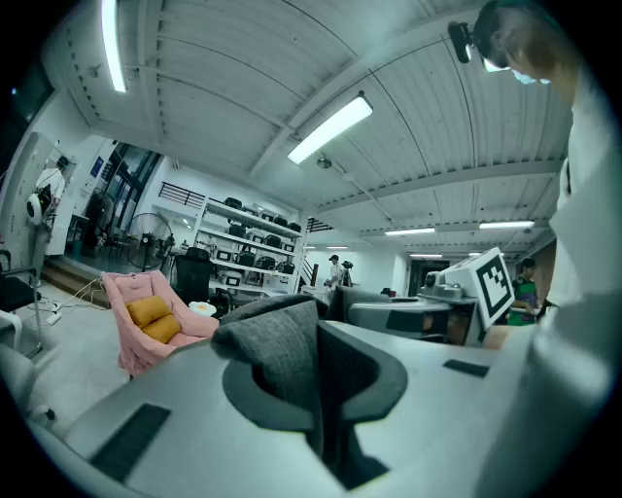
If you measured straight from the surface at column 239, row 161 to the surface at column 191, row 151 with a ruler, what would you get?
[1] 0.64 m
[2] 0.97 m
[2] 0.97 m
How far does the camera sit from the surface at column 191, row 151?
[1] 3.33 m
[2] 1.99 m
[3] 1.19 m
[4] 5.56 m
[2] 1.99 m
how far is it the surface at column 411, row 245 to the surface at column 290, row 237
[1] 4.86 m
[2] 2.52 m
[1] 4.86 m
the surface at column 371, row 127 or the surface at column 411, row 245 nearer to camera
[1] the surface at column 411, row 245
[2] the surface at column 371, row 127
[2] the surface at column 371, row 127
